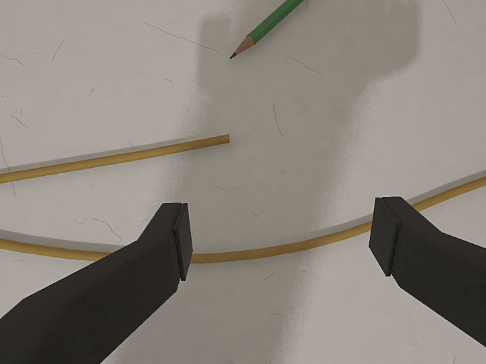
lateral offset of the point at (137, 154) from the gripper fingers in metres? Positive means right. Answer: -0.078
in gripper frame, up/down to the pencil in metres? Count down as positive. Answer: -0.070
Starting from the current fingertip position, how should the arm move in the gripper frame to reach the point at (439, 98) in metres? Count right and down and forward as positive. Answer: [0.119, -0.024, 0.126]
how far left-right is the point at (446, 79) relative to the hand
(in metres) Positive means right. Answer: 0.125
Quick one: in the hand's frame, is the point at (446, 79) up or down from the tool line, and how far in metres? Positive means down. Answer: -0.036
how far do the fingers have to go forward to get to the point at (137, 154)
(in metres) Answer: 0.084
